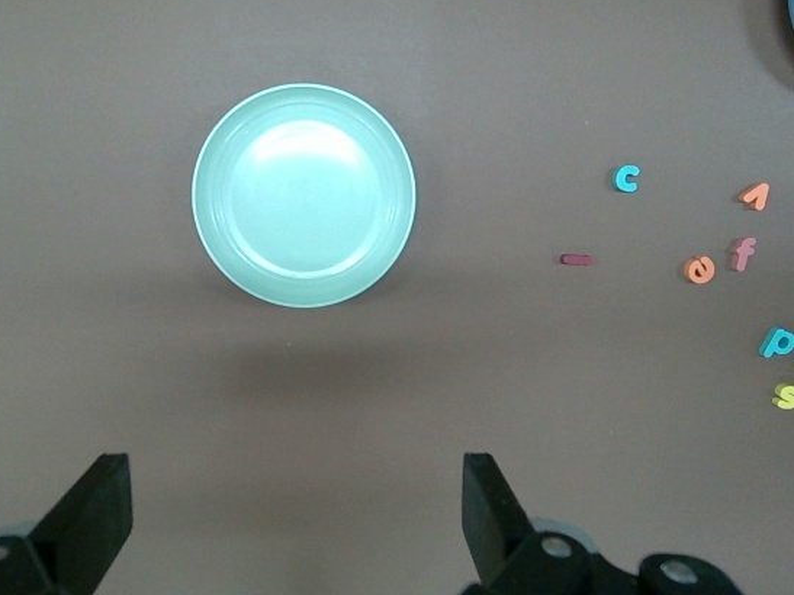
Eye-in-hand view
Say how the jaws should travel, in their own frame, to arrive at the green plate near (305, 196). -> left: 1.6 centimeters, up: 8.3 centimeters, forward: 36.2 centimeters
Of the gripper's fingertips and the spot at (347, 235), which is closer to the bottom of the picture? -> the gripper's fingertips
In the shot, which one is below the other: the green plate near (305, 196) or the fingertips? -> the fingertips
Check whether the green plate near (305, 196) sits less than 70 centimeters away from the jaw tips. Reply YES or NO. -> YES
